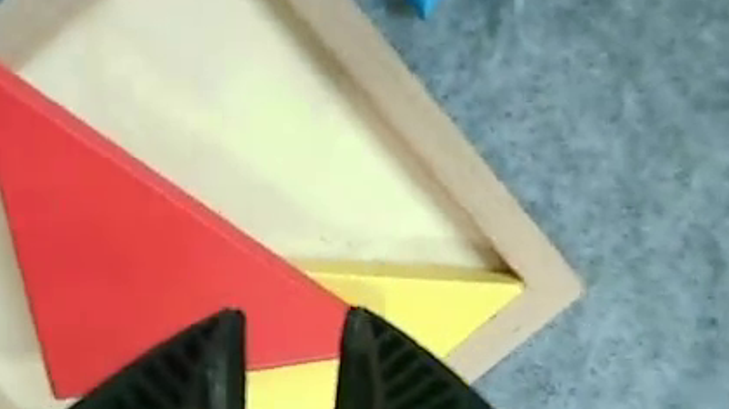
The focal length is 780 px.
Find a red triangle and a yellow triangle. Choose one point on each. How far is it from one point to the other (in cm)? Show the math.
Red triangle: pixel (125, 259), depth ≈ 15.1 cm
Yellow triangle: pixel (438, 305), depth ≈ 16.4 cm
Difference across the image ≈ 6.4 cm
Depth difference = 16.4 - 15.1 = 1.3 cm
Total distance = √(difference across the image² + depth difference²) = √(6.4² + 1.3²) = 6.5 cm
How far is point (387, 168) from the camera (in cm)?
16.5
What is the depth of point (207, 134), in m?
0.161
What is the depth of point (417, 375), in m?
0.106
